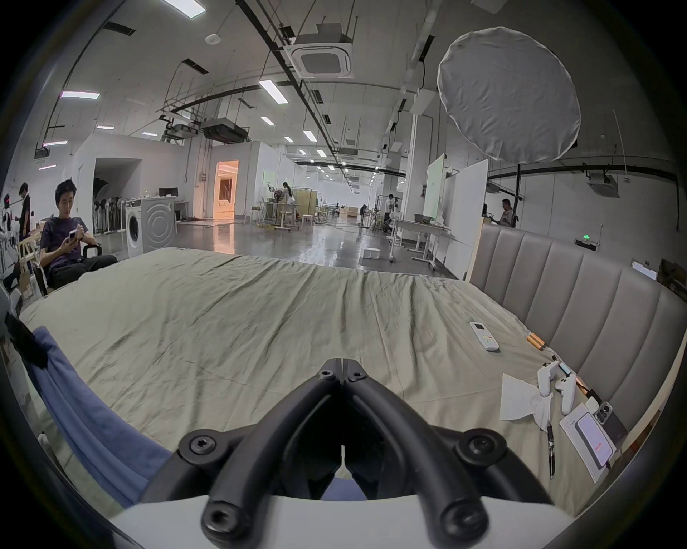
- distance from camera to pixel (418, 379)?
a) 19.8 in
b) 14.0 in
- b)
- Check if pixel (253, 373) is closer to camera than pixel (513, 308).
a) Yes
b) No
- a)
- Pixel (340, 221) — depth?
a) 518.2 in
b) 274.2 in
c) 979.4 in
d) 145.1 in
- b)
